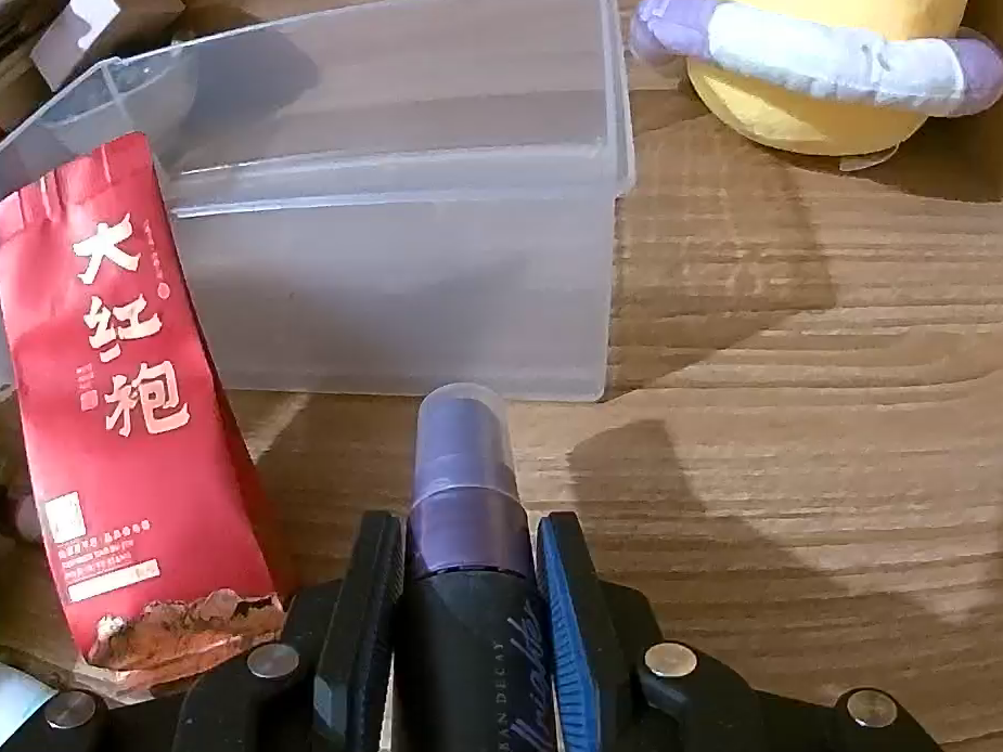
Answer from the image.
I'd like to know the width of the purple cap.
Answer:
1.8 cm
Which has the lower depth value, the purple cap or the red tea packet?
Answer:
the purple cap
